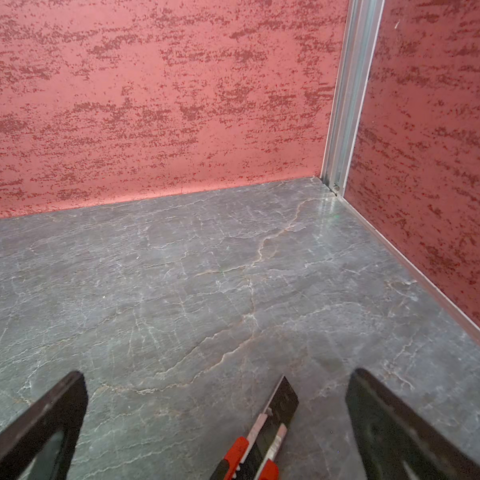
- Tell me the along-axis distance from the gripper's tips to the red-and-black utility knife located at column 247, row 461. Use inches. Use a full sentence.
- In the pointing direction, the distance still to close between the jaws and the red-and-black utility knife located at column 247, row 461 is 1.0 inches.
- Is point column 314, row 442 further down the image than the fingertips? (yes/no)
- Yes.
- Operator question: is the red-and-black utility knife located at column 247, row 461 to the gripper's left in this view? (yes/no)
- No.
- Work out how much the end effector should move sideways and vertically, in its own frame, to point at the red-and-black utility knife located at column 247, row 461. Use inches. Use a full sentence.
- The sideways and vertical offset from the gripper's axis to the red-and-black utility knife located at column 247, row 461 is 0.9 inches right and 4.0 inches down.
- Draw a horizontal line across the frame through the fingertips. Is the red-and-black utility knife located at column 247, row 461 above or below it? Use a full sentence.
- In the frame, the red-and-black utility knife located at column 247, row 461 is below the fingertips.
